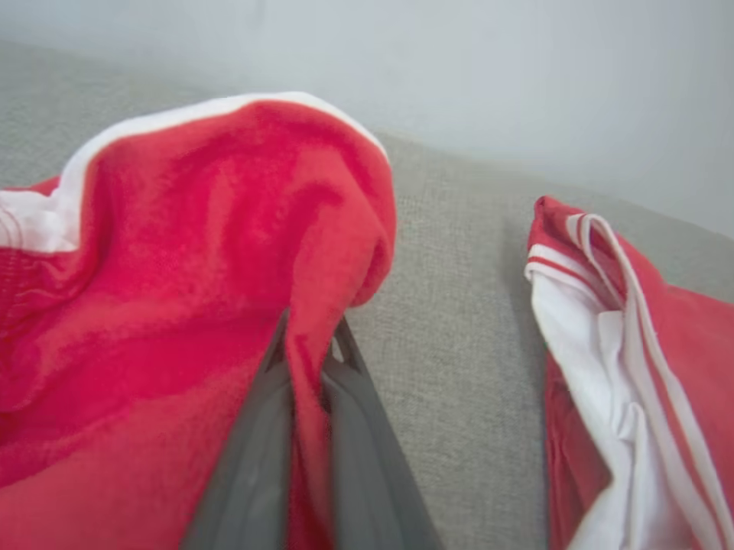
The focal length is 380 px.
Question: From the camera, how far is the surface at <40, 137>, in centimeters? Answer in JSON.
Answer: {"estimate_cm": 17.5}

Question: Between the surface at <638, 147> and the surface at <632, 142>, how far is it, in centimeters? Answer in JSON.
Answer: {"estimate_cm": 0.8}

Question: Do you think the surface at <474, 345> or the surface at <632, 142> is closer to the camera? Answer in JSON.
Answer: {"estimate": "surface at <474, 345>"}

